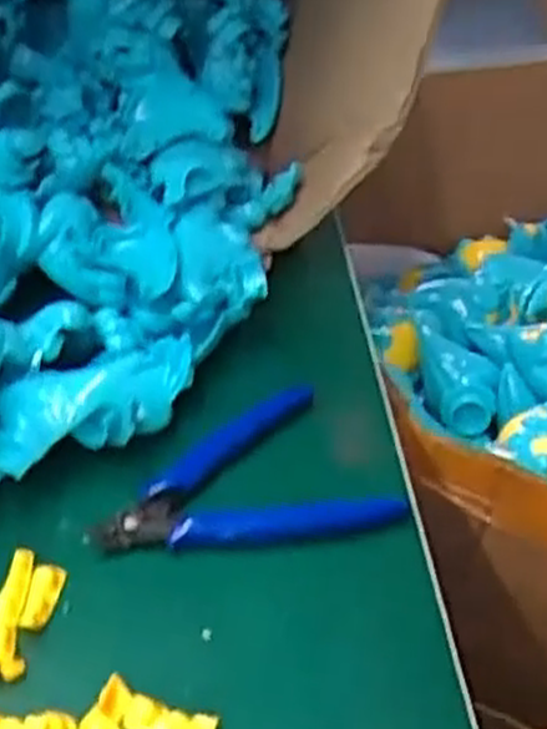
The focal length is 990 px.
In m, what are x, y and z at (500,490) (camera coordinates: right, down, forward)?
(0.105, 0.058, 0.464)

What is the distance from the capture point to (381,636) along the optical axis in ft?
1.150

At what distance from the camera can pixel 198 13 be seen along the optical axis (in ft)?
1.889

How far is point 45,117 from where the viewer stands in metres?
0.552

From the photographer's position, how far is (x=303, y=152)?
652 millimetres

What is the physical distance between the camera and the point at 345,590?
1.181 ft

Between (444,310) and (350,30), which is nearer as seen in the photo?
(350,30)

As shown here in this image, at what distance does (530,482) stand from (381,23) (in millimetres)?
252

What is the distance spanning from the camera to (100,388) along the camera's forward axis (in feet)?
1.293

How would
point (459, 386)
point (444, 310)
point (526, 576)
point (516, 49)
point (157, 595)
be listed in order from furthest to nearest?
point (516, 49) → point (444, 310) → point (459, 386) → point (526, 576) → point (157, 595)

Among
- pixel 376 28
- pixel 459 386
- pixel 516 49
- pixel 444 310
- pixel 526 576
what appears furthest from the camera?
pixel 516 49

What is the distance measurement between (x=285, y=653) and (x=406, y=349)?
1.122 feet

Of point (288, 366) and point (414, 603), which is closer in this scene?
point (414, 603)

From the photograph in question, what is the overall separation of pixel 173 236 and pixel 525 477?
7.80 inches

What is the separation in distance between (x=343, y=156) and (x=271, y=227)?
0.064 meters

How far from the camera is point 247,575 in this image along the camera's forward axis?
0.360 m

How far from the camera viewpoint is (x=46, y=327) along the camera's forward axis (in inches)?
16.87

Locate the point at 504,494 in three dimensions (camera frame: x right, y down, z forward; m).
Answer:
(0.107, 0.060, 0.465)

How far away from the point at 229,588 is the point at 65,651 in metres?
0.062

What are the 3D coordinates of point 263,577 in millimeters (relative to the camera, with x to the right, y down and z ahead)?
(-4, 78, 360)

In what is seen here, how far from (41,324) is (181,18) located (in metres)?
0.239

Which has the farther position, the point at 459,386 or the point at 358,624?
the point at 459,386

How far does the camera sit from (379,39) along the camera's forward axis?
54.1 centimetres
